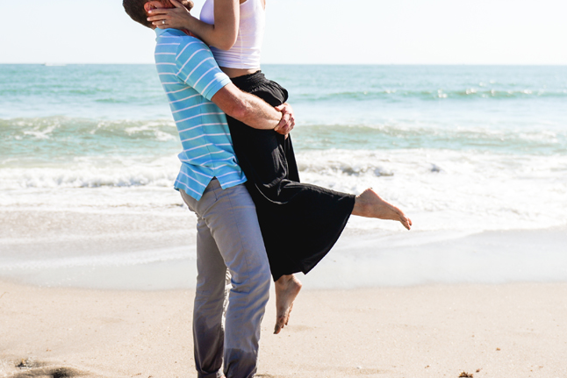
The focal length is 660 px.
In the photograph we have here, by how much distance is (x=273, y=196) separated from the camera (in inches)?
105

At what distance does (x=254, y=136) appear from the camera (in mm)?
2603

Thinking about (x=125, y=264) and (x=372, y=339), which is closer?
(x=372, y=339)

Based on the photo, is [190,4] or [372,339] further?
[372,339]

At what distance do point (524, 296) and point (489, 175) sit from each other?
20.8ft

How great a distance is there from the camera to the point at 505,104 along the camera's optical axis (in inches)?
1098

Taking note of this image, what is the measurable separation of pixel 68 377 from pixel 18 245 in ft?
10.4

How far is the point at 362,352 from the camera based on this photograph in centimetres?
379

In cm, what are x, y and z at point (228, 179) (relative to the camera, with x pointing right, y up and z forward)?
(-21, 4, 256)

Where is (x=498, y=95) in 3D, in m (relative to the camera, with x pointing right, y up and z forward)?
(10.53, 4.64, 32.53)

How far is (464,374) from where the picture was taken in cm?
345

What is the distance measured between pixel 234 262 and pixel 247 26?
93 cm

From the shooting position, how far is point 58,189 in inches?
379

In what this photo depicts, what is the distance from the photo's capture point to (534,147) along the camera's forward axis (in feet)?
48.2

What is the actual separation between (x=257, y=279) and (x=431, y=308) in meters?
2.33

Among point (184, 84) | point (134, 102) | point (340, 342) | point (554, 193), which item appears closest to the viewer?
point (184, 84)

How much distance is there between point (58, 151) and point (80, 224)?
24.9 feet

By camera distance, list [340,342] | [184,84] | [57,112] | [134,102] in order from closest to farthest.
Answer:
[184,84], [340,342], [57,112], [134,102]

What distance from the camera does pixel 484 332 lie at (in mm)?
4158

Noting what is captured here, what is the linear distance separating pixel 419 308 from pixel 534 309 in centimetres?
77

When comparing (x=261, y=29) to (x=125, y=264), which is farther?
(x=125, y=264)

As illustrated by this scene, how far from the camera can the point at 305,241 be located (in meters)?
2.72

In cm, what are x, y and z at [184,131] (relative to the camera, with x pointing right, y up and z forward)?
(-40, 23, 261)
